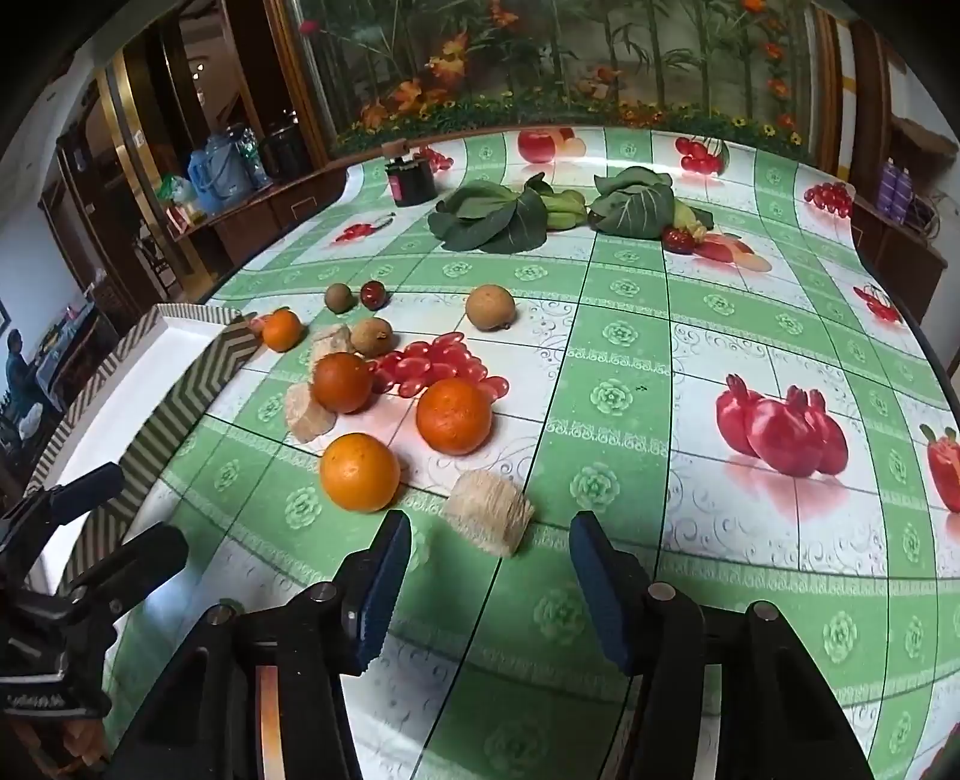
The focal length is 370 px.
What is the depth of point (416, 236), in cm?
33.1
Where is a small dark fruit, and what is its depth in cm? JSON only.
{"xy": [371, 293], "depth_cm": 24.4}
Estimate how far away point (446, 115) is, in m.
0.898
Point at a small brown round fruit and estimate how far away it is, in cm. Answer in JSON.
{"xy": [491, 307], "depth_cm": 19.9}
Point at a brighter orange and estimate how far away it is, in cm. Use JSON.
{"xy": [358, 467], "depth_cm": 13.7}
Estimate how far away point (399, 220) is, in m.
0.375
